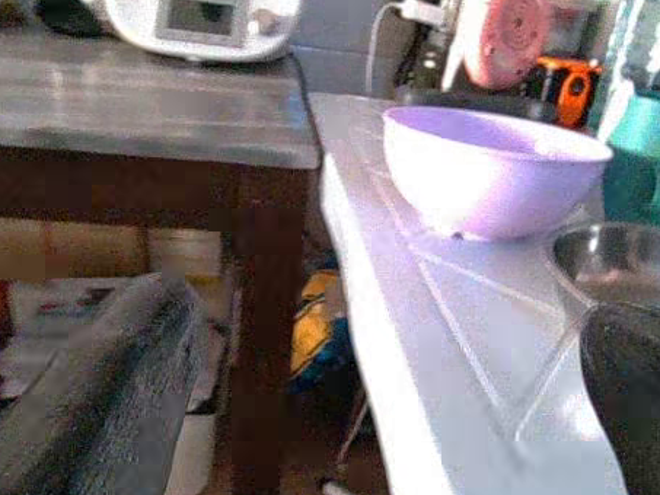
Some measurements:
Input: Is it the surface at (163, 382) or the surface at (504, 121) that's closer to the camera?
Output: the surface at (163, 382)
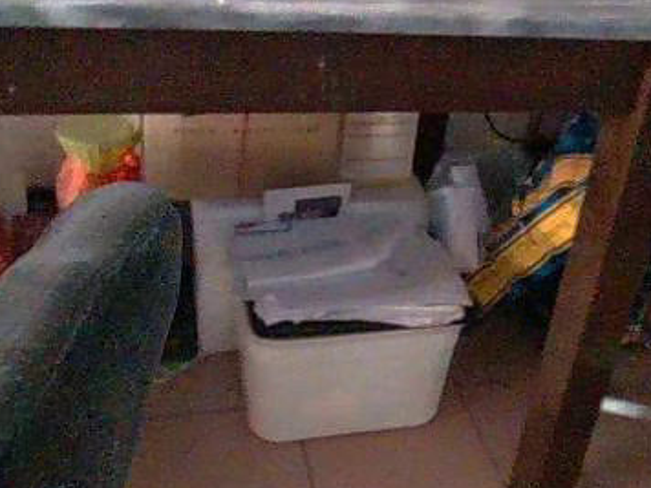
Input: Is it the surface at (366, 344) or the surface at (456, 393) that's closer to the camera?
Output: the surface at (366, 344)
